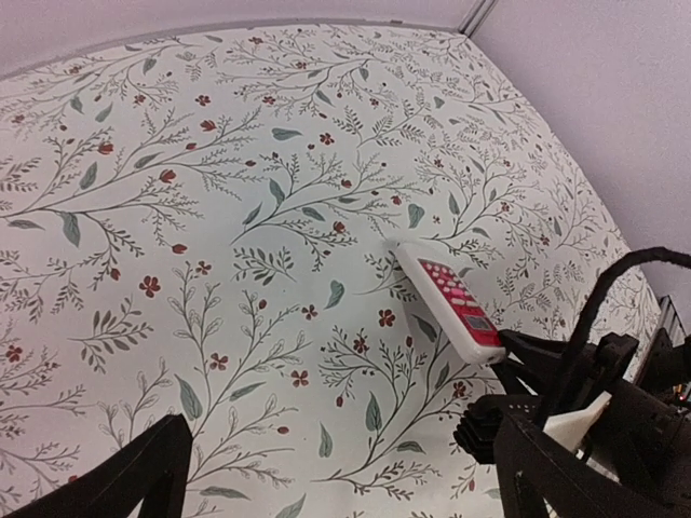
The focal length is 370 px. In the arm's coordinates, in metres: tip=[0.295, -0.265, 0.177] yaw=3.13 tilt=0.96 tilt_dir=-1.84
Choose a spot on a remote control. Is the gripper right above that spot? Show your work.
Remote control: at (454, 303)
Where the gripper would land: (258, 433)
Offset right in the image: about 0.138 m
Offset up in the image: about 0.100 m
Image right, in the arm's axes = (cos(yaw), sin(yaw)) = (cos(3.13), sin(3.13)) = (-1.000, 0.012)
Image up, in the arm's axes = (-sin(yaw), cos(yaw)) = (-0.012, -1.000)
Move = offset right * image right + offset up * image up = 0.138 * (-1.000, 0.012) + 0.100 * (-0.012, -1.000) = (-0.139, -0.098) m
Goal = tip + move = (0.295, -0.265) + (-0.139, -0.098) = (0.156, -0.363) m
Length of the move = sqrt((-0.139)^2 + (-0.098)^2) = 0.170 m
Lined up (within 0.02 m)? 0.170 >= 0.02, so no
